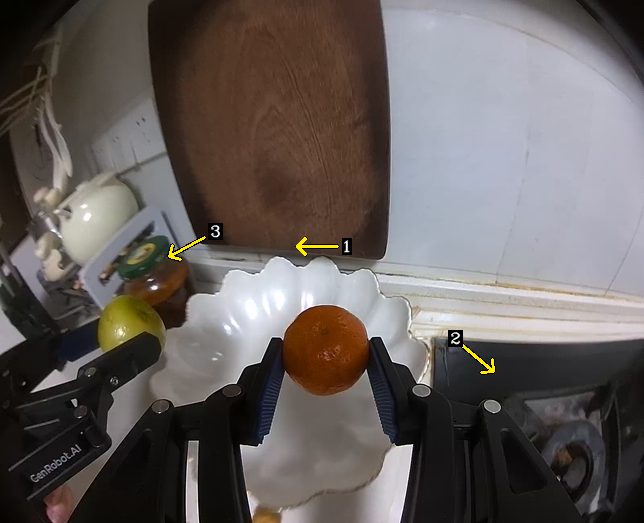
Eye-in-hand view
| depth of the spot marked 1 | 0.29 m |
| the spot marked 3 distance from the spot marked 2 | 0.42 m |
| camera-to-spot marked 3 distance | 0.26 m |
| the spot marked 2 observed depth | 0.23 m |
